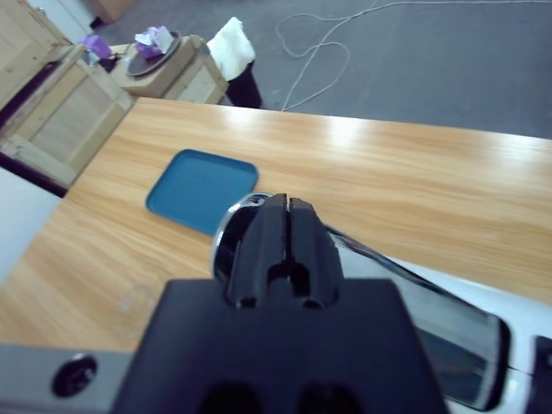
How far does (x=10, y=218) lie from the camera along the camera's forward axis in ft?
2.25

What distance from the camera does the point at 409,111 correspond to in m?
1.44

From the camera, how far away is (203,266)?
473mm

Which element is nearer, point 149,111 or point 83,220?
point 83,220

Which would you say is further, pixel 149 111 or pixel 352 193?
pixel 149 111

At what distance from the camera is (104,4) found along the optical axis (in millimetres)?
3651

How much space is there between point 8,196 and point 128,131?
1.127ft

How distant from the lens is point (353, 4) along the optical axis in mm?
2056

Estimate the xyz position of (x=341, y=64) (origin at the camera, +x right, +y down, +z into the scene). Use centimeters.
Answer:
(43.3, -93.9, 177.7)

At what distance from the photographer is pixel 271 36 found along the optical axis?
2196 millimetres

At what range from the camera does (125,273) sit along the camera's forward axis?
520mm

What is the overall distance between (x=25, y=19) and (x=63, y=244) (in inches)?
32.60

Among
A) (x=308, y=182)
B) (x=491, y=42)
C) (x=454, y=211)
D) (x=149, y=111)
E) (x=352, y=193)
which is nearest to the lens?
(x=454, y=211)

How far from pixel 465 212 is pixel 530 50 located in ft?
5.63

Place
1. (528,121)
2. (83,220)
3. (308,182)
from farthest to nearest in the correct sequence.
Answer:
(528,121), (83,220), (308,182)

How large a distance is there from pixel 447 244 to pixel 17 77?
1315 mm

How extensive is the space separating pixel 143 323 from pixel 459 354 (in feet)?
1.55

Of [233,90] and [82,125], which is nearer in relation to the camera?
[82,125]

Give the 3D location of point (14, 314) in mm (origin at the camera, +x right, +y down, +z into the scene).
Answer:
(-573, 237, 564)

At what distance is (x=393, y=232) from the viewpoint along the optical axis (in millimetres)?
398

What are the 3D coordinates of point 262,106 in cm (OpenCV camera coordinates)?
(-9.3, -67.9, 182.2)

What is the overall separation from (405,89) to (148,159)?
1.46 m

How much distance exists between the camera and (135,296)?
48.8 centimetres
